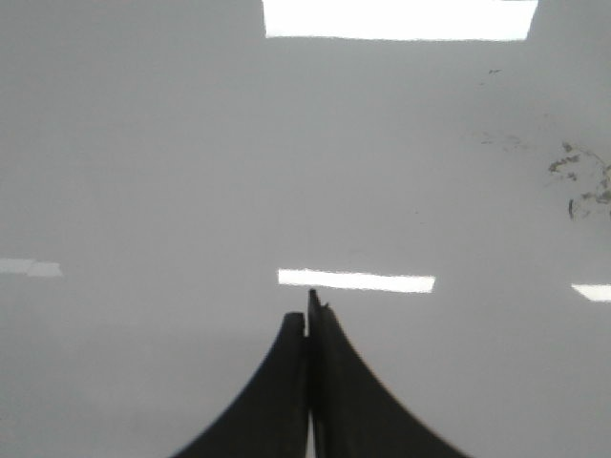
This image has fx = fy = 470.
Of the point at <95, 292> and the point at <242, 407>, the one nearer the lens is the point at <242, 407>.
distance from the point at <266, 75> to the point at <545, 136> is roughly twenty-one centimetres
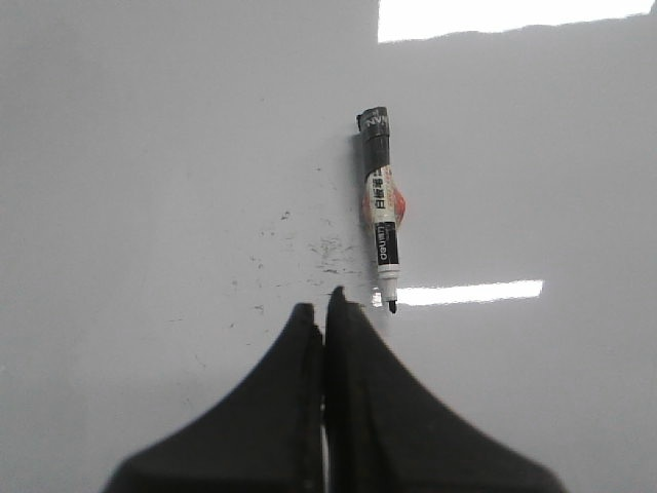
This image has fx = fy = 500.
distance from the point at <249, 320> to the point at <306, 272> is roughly five centimetres
